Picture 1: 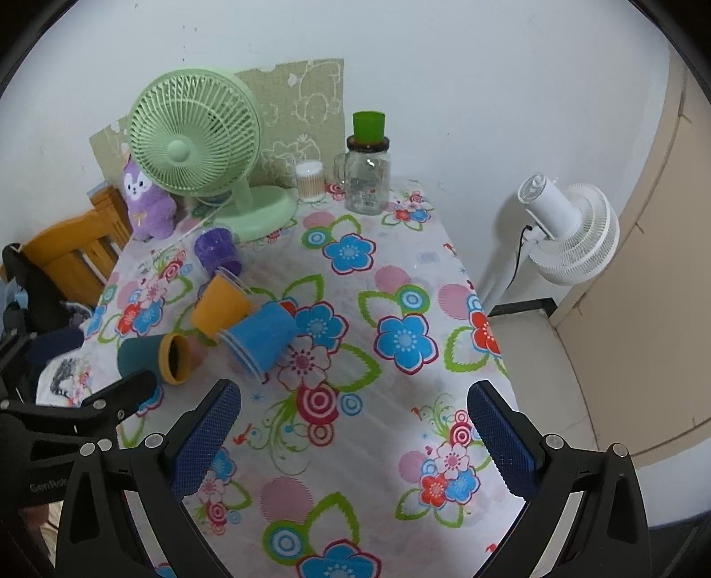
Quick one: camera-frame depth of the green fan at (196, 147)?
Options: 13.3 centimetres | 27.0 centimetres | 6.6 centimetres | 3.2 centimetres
27.0 centimetres

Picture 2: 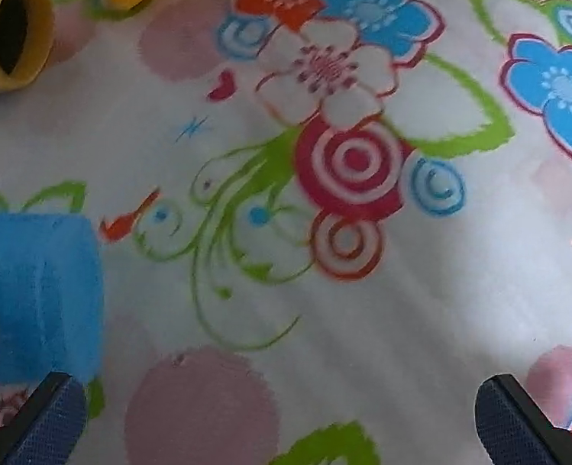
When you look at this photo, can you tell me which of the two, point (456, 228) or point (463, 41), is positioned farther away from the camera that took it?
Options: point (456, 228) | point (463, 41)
point (463, 41)

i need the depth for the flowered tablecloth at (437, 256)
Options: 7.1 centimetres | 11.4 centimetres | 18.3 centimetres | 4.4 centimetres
18.3 centimetres

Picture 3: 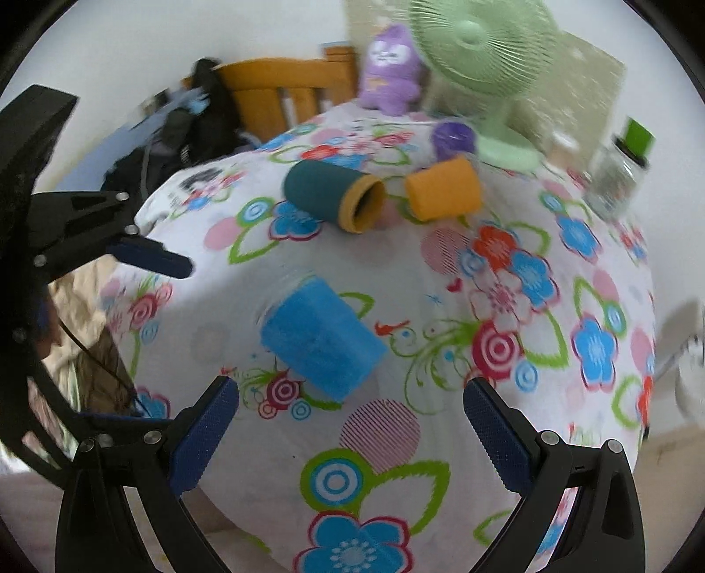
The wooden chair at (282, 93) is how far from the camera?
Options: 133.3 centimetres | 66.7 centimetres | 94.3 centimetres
66.7 centimetres

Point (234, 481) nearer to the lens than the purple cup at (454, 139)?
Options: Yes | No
Yes

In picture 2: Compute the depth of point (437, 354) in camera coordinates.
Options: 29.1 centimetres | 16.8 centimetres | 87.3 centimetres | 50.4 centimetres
16.8 centimetres

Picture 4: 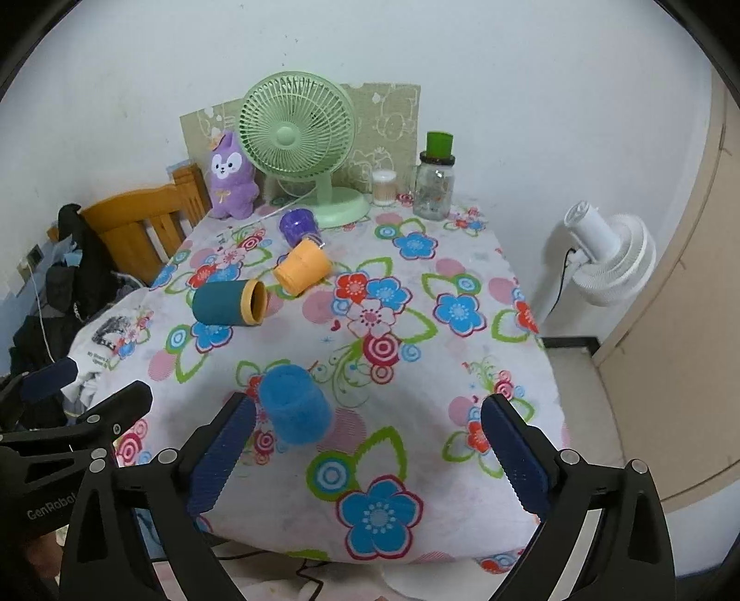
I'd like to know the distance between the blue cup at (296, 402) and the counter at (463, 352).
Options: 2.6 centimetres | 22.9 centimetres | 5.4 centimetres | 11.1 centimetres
22.9 centimetres

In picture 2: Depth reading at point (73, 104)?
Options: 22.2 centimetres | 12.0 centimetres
22.2 centimetres

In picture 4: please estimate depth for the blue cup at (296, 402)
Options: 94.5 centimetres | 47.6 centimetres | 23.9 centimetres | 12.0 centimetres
23.9 centimetres

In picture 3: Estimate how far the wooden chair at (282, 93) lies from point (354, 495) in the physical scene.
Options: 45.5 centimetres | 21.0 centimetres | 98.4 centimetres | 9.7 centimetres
98.4 centimetres

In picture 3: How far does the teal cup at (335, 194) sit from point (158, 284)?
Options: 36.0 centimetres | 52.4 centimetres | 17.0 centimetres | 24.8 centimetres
24.8 centimetres

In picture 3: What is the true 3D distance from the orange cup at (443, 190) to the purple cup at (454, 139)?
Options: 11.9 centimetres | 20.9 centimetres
11.9 centimetres

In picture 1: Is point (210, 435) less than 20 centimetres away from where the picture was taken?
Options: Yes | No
Yes

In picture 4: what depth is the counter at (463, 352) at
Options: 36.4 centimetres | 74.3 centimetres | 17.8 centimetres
36.4 centimetres

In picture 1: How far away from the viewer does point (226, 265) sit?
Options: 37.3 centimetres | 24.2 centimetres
37.3 centimetres

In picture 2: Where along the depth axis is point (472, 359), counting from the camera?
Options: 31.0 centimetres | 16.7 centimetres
16.7 centimetres

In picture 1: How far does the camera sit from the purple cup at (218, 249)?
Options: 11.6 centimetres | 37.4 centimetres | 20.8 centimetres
37.4 centimetres

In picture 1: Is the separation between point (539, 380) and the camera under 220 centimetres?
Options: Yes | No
Yes

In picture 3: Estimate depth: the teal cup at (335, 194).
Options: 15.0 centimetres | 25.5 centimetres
25.5 centimetres

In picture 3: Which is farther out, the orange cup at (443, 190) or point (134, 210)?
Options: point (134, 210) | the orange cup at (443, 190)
point (134, 210)

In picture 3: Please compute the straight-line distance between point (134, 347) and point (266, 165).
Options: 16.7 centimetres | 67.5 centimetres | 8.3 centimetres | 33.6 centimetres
33.6 centimetres

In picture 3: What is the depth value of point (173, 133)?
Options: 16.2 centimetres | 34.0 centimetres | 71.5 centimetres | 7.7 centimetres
71.5 centimetres

